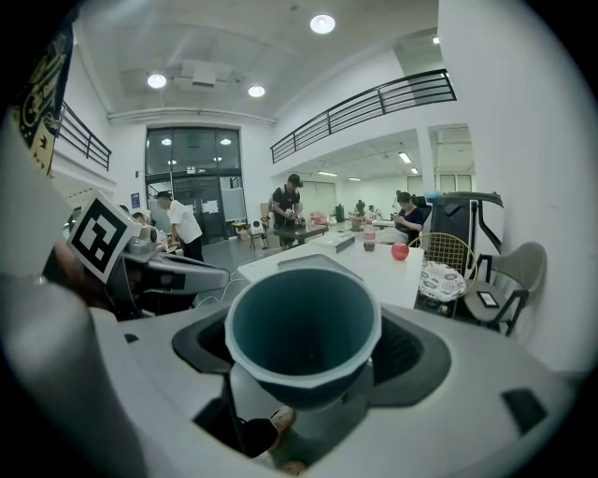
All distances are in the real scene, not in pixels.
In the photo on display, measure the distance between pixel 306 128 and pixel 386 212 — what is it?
4.66 metres

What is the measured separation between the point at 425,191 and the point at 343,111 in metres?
2.84

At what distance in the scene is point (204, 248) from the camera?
4.31m

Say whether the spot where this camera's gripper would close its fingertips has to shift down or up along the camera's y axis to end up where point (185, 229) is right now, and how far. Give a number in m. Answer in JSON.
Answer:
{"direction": "up", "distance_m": 0.149}

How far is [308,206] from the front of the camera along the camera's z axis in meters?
6.50

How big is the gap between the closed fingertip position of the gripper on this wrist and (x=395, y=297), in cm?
37.2

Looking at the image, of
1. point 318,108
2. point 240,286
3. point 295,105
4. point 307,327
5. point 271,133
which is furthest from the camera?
point 271,133

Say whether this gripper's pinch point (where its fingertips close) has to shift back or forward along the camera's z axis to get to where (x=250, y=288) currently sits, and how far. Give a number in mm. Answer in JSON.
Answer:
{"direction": "back", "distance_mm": 26}

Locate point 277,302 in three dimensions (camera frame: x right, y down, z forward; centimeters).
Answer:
(-1.8, 4.8, 9.5)

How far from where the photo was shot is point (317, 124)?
3603mm

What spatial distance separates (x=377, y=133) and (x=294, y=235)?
2780mm

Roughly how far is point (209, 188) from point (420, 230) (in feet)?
19.98

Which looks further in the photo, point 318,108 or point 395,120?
point 318,108

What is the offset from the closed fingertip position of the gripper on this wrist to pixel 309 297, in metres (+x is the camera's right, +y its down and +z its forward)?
(0.012, -0.006, -0.005)

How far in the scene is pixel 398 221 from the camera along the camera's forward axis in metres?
1.63

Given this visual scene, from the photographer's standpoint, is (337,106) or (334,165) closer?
(337,106)

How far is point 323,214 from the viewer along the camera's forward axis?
671.7cm

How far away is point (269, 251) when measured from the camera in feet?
11.41

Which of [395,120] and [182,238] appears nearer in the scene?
[182,238]

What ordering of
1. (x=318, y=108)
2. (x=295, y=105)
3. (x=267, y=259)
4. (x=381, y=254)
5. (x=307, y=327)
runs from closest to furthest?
(x=307, y=327) < (x=381, y=254) < (x=267, y=259) < (x=318, y=108) < (x=295, y=105)

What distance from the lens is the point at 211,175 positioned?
4.54 m

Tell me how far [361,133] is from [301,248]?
10.680 feet

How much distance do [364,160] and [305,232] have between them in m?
4.03

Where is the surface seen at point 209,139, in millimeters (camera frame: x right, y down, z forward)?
(-3561, -3707, 4209)

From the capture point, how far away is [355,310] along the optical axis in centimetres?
8.5

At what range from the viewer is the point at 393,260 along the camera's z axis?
567 mm

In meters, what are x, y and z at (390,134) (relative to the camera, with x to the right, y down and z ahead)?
(1.767, -2.047, 2.217)
